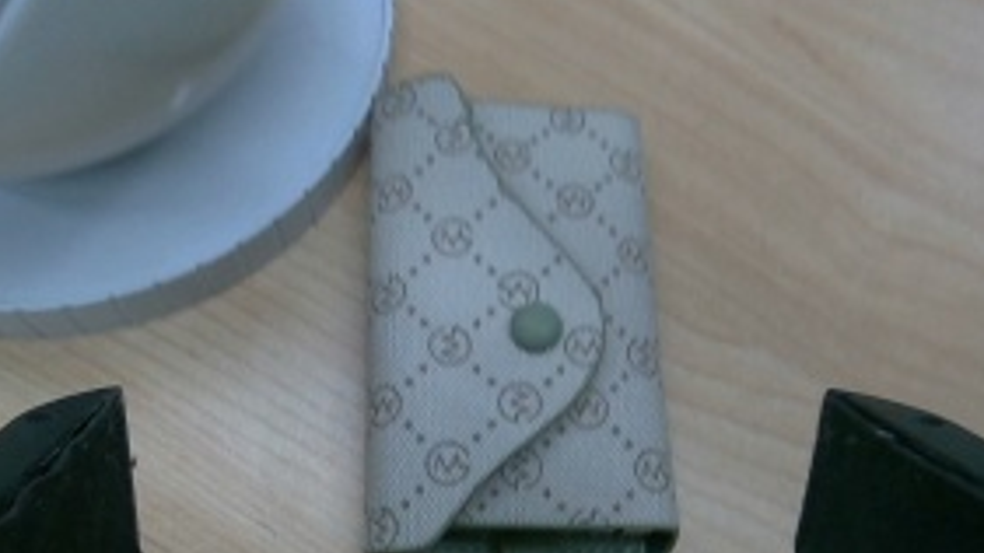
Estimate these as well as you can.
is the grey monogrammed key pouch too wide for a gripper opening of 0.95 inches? Yep
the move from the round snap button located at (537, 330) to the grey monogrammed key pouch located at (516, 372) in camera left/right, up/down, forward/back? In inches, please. left by 0.2, down by 0.3 and back by 0.0
